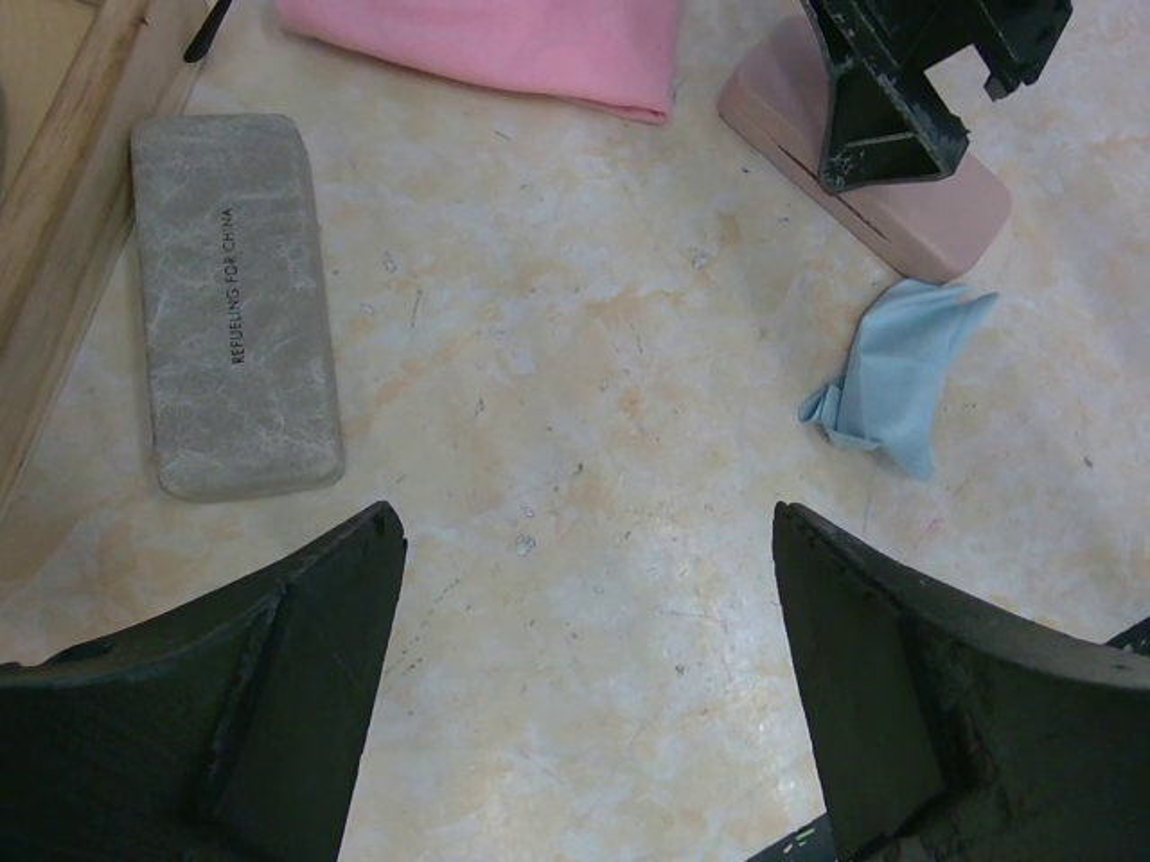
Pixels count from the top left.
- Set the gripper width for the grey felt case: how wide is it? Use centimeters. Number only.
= 6.7
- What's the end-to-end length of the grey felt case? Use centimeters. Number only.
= 16.0
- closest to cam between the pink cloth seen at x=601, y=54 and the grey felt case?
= grey felt case
